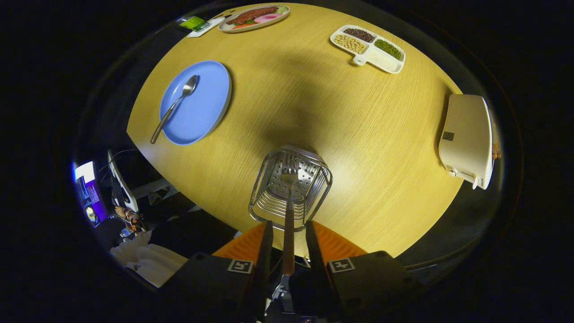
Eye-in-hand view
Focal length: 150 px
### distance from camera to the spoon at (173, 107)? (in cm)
23.2 cm

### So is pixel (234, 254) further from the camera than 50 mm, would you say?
Yes

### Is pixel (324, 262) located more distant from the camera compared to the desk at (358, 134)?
No

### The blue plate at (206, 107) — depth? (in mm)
230 mm

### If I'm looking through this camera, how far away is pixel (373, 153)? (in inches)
8.9 in

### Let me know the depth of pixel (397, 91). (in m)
0.191 m

